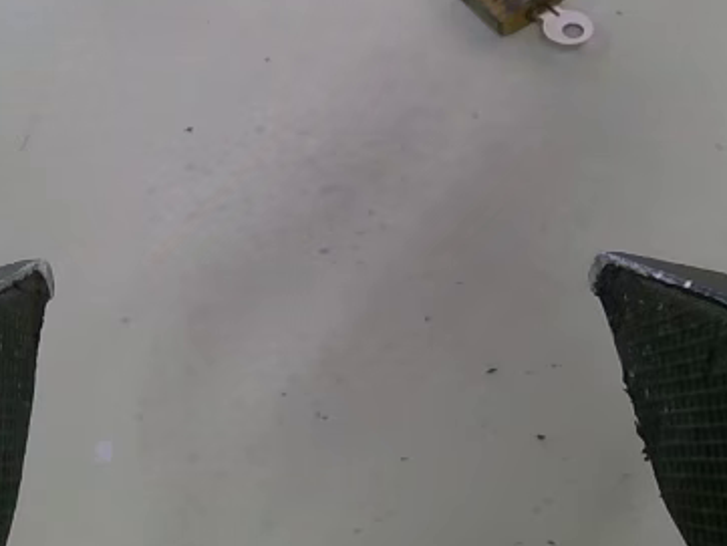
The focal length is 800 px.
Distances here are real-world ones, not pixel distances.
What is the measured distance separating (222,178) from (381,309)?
59 mm

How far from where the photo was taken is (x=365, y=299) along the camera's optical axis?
0.189m

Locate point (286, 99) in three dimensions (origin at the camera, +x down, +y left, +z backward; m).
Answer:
(-0.048, 0.021, -0.220)

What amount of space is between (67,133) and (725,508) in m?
0.200

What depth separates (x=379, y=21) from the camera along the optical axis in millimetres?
226

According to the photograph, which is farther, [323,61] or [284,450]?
[323,61]

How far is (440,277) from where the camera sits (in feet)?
0.615

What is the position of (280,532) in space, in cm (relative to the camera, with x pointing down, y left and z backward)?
(5.2, 1.7, -16.1)

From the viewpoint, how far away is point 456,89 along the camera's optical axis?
0.695 feet

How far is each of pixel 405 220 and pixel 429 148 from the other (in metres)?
0.022

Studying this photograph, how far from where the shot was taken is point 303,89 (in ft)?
0.722

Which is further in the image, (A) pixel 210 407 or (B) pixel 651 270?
(A) pixel 210 407

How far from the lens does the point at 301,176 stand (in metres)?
0.208

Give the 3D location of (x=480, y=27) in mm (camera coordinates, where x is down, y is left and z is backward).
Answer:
(-67, -31, -219)

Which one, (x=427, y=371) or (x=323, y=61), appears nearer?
(x=427, y=371)

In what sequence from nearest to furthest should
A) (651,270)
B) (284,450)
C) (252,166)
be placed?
(651,270)
(284,450)
(252,166)

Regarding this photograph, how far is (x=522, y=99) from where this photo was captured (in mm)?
207

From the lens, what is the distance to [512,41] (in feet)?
0.706

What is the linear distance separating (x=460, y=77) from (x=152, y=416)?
117 mm

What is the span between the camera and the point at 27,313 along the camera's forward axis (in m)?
0.087

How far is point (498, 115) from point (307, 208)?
0.177 feet

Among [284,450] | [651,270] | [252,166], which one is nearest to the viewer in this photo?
[651,270]

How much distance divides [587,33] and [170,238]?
121 millimetres
